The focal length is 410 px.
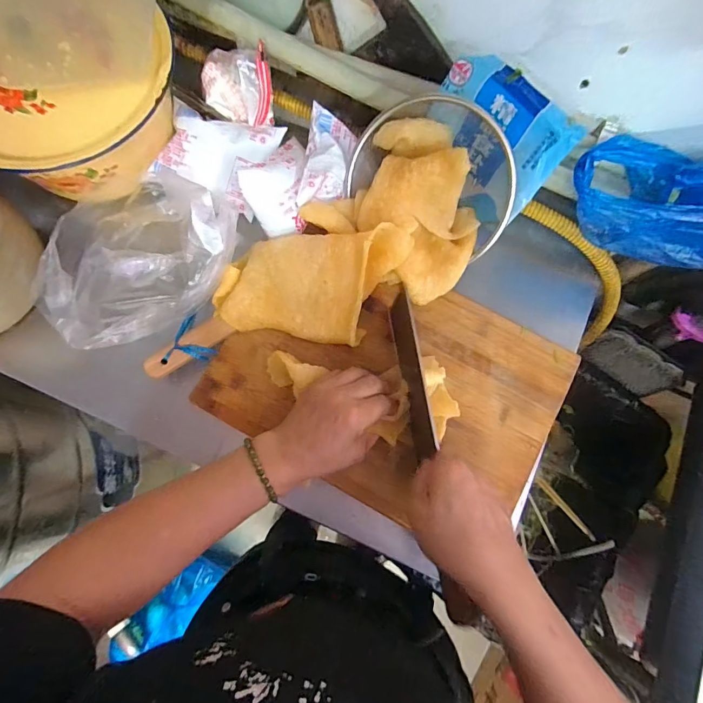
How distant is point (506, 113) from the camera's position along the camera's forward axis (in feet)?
1.248

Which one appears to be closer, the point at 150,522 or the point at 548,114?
the point at 150,522

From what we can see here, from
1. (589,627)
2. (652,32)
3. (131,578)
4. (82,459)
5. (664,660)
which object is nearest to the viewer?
(131,578)

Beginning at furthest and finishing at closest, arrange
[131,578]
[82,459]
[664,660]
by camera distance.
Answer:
[82,459], [664,660], [131,578]

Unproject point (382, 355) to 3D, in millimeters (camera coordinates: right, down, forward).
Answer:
(35, 4, 461)

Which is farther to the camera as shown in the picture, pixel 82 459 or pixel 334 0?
pixel 82 459

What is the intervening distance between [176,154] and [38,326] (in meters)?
0.260

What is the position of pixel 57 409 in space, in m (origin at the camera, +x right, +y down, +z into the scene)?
(-0.524, 0.102, 0.721)

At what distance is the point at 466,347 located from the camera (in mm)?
456

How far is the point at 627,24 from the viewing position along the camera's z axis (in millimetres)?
364

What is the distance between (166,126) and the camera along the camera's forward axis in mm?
462

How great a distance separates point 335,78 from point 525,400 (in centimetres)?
40.8

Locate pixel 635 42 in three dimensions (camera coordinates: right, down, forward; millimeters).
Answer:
(260, -283, 371)

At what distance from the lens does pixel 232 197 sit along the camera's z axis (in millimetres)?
481

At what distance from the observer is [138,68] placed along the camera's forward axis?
39.5 cm

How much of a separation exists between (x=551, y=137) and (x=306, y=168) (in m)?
0.244

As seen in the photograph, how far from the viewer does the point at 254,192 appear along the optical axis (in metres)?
0.428

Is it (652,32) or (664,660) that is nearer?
(652,32)

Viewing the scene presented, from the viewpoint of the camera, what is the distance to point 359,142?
0.433 metres

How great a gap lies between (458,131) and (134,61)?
1.096ft

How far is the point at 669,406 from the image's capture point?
69.8cm

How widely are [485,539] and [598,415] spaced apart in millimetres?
484

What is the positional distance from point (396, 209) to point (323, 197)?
0.086 metres
